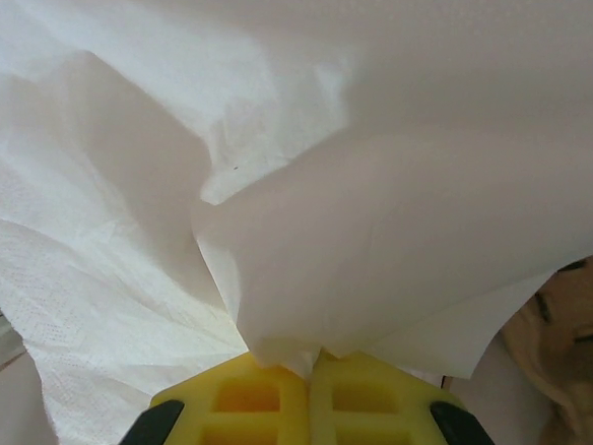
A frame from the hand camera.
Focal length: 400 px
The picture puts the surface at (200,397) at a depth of seven centimetres.
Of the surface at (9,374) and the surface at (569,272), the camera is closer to the surface at (569,272).
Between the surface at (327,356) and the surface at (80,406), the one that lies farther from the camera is the surface at (80,406).
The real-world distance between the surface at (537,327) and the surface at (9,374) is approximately fifty-four centimetres.
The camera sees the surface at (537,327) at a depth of twenty-three centimetres.
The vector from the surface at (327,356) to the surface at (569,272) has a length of twenty-four centimetres.
